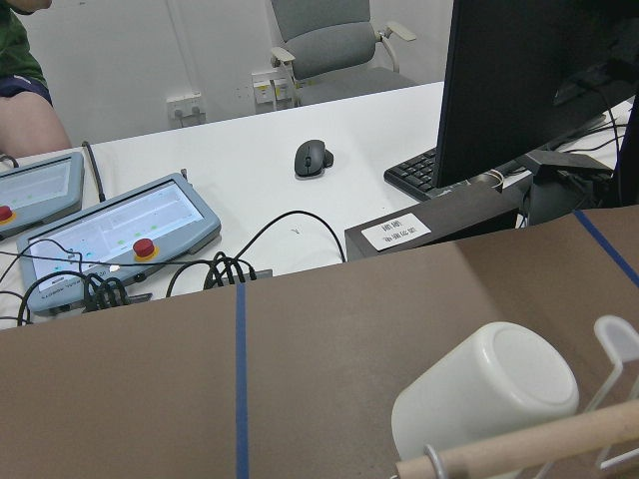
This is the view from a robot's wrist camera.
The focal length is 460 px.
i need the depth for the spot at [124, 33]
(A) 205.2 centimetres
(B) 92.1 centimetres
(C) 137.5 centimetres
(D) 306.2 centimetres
(A) 205.2 centimetres
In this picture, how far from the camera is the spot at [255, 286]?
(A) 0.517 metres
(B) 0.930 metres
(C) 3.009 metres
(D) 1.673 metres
(A) 0.517 metres
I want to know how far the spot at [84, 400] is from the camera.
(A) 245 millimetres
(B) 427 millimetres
(B) 427 millimetres
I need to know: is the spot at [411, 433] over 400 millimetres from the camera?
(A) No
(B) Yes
(A) No
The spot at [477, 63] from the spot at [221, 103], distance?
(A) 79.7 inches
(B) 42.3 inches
(A) 79.7 inches
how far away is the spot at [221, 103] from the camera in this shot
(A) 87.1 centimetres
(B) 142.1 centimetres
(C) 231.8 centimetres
(C) 231.8 centimetres
